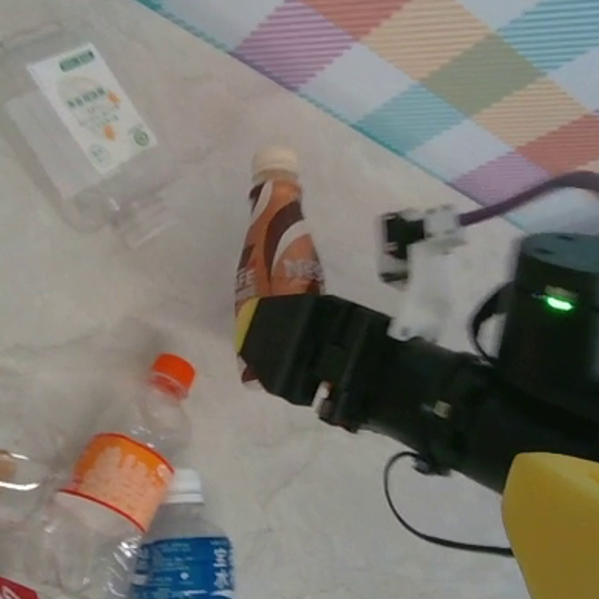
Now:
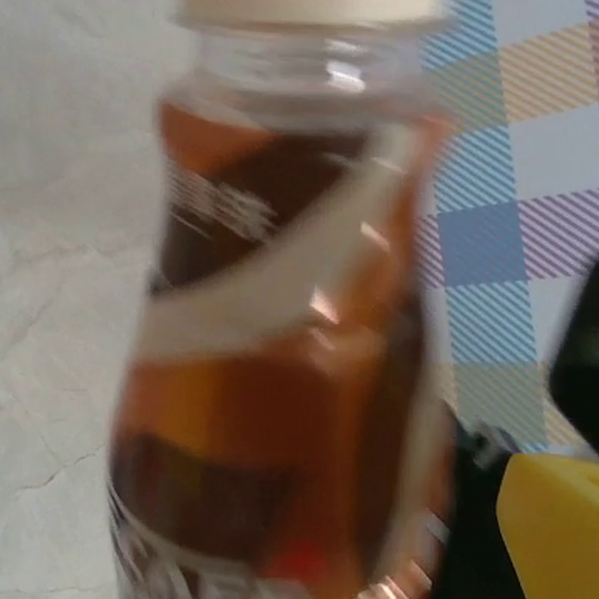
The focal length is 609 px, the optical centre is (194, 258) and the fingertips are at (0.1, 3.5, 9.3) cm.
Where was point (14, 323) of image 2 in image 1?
[286, 471]
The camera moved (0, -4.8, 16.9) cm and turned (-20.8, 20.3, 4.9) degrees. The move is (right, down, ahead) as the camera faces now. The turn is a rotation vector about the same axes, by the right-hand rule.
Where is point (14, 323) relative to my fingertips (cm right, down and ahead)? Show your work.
Same point in image 1: (286, 471)
Lens distortion: small
Without the rotation = (286, 471) rotated by (20.8, -20.3, -4.9) degrees = (74, 242)
Parallax in y = 242 - 323 = -81 px
Pixels from centre = 242 - 258 = -16 px
Depth = (focal length * move down - pixels from centre * move ahead) / parallax = (609 * (-4.8) - (-16) * 16.9) / (-81) = (-2923.2 - (-270.4)) / (-81) = -2652.8 / (-81) = 32.8 cm
Right of the camera = (x - centre x) * depth / focal length = (14 - 194) * 32.8 / 609 = -9.7 cm
Down from the camera = (y - centre y) * depth / focal length = (323 - 258) * 32.8 / 609 = 3.5 cm
Offset = (right, down, depth) - fingertips = (-9.7, 3.5, 32.8) - (0.1, 3.5, 9.3) = (-9.8, 0.0, 23.5) cm
Would the fingertips close on that exact spot? no
